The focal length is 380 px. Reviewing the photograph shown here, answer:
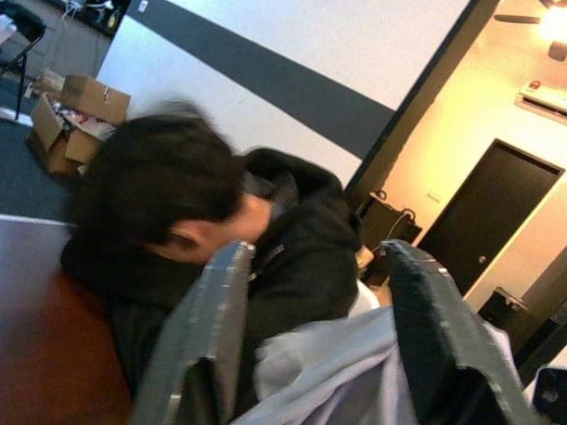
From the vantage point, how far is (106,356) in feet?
1.385

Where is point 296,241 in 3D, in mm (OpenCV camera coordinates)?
(22, 50, 645)

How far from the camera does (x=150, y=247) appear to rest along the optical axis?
1.654ft

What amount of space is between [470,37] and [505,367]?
1583 mm

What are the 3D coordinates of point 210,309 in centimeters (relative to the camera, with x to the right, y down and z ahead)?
(-1.5, 2.0, 7.7)

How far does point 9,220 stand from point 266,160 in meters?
0.501

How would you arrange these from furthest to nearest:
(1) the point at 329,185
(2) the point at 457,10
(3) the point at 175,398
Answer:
(2) the point at 457,10 > (1) the point at 329,185 > (3) the point at 175,398

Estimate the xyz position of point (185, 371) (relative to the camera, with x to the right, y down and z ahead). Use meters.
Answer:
(-0.017, 0.027, 0.064)

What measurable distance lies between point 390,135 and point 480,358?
1392 millimetres

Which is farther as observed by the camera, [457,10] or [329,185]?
[457,10]

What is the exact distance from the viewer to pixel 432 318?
0.250ft

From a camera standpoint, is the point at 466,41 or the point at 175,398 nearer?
the point at 175,398

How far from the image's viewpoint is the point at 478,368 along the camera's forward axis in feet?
0.214

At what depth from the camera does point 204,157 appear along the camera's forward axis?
48.6 cm

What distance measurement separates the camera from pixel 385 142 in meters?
1.380

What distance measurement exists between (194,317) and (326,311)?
517 millimetres

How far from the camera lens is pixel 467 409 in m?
0.069

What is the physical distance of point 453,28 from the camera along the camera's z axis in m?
1.284

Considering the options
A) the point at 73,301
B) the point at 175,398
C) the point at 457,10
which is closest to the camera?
the point at 175,398

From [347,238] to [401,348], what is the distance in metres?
0.599

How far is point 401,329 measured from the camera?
3.69 inches

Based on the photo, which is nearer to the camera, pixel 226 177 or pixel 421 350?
pixel 421 350

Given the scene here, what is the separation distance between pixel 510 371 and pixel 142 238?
0.477 metres
